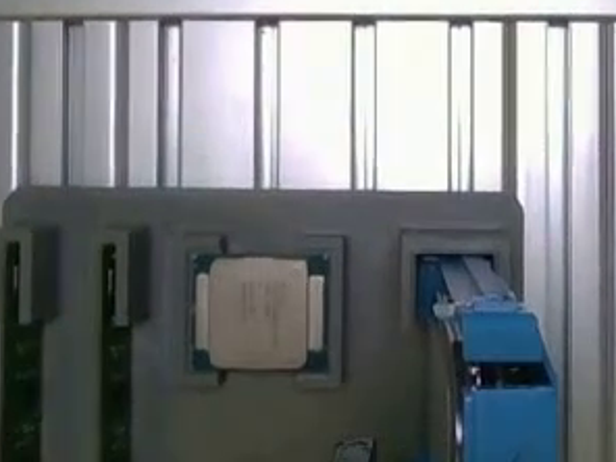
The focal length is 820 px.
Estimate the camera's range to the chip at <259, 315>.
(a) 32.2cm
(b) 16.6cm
(a)
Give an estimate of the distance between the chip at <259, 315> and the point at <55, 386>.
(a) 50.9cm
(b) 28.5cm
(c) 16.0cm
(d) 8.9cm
(d)
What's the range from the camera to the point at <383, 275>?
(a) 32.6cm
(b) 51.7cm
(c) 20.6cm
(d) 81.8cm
(a)
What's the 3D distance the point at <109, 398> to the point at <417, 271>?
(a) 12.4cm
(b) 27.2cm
(a)
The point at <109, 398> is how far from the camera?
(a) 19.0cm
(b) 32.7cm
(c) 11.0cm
(b)
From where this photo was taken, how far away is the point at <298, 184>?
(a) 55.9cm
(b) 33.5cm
(b)
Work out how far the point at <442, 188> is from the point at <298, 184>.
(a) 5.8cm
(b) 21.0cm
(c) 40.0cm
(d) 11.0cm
(a)
